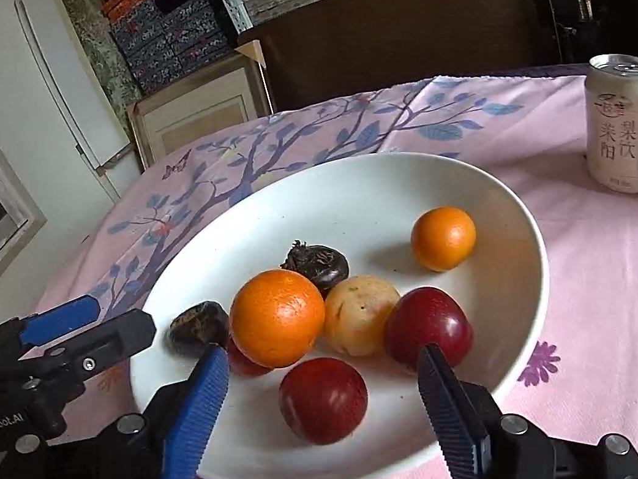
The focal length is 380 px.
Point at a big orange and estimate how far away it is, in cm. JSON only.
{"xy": [279, 311], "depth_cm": 15.9}
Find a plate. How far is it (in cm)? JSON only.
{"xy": [360, 206], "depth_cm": 29.0}
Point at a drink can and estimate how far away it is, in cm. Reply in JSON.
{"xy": [626, 95], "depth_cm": 16.5}
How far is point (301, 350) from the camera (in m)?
0.165
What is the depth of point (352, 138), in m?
0.399
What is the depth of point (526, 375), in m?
0.156
